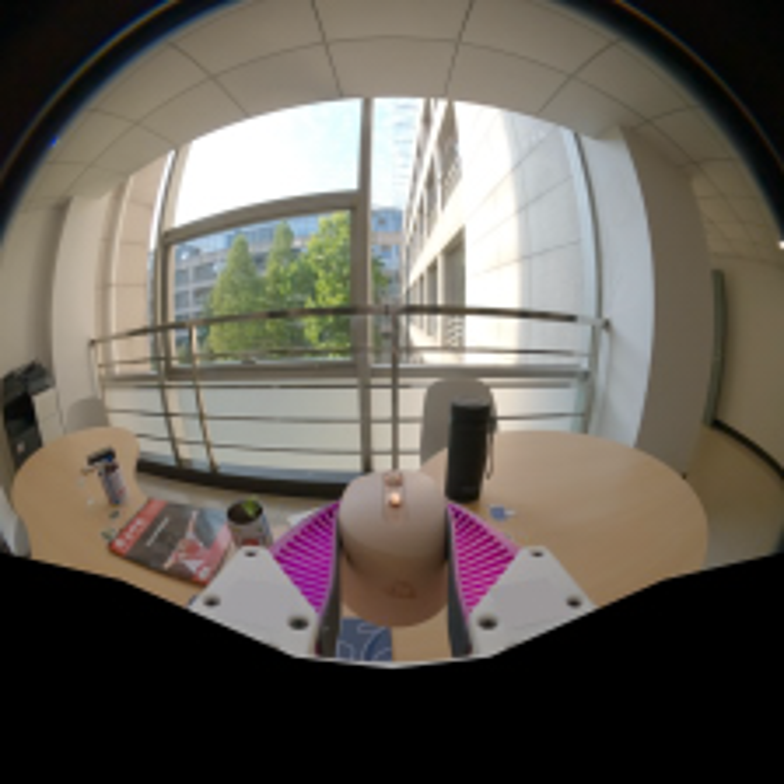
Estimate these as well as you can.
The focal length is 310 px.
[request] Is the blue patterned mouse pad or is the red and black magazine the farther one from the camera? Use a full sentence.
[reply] Of the blue patterned mouse pad and the red and black magazine, the camera is farther from the red and black magazine.
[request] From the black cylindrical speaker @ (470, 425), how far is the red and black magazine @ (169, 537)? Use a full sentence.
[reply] The actual distance between the black cylindrical speaker @ (470, 425) and the red and black magazine @ (169, 537) is close to 0.632 m.
